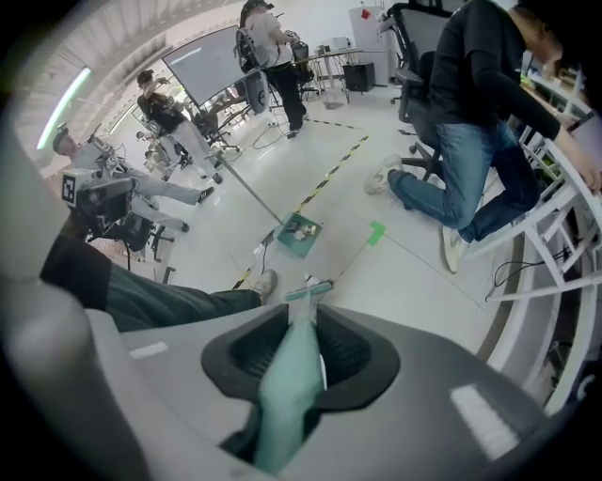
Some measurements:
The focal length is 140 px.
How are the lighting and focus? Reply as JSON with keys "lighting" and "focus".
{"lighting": "bright indoor", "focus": "slightly soft"}
Please identify which of the surface at (318, 129) and the surface at (345, 145) is nearest the camera.
The surface at (345, 145).
Depth ordering question: the surface at (277, 173) in front of the surface at (331, 224) relative to the camera? True or false?
False.
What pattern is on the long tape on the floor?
Black and yellow stripes
What is the distance between the camera and the dustpan at (301, 232), in centimeters?
93.9 centimetres.
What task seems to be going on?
A gripper seems to be sweeping rubbish on the floor into a dustpan.
